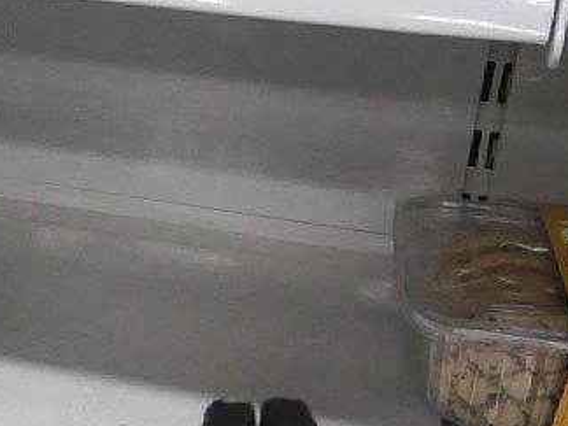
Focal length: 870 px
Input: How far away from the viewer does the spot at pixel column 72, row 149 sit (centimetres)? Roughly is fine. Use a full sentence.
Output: Along the camera's viewing axis, the spot at pixel column 72, row 149 is 69 cm out.
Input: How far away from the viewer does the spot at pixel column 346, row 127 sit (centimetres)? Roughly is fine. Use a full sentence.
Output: Along the camera's viewing axis, the spot at pixel column 346, row 127 is 63 cm out.
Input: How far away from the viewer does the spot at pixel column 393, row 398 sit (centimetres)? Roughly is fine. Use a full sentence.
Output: Along the camera's viewing axis, the spot at pixel column 393, row 398 is 50 cm out.
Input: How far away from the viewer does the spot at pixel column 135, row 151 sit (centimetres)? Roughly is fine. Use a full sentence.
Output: Along the camera's viewing axis, the spot at pixel column 135, row 151 is 67 cm out.
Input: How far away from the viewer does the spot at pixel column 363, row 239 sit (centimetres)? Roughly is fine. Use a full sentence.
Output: Along the camera's viewing axis, the spot at pixel column 363, row 239 is 66 cm out.
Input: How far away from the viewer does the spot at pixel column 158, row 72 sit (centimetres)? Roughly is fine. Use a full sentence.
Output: Along the camera's viewing axis, the spot at pixel column 158, row 72 is 64 cm out.
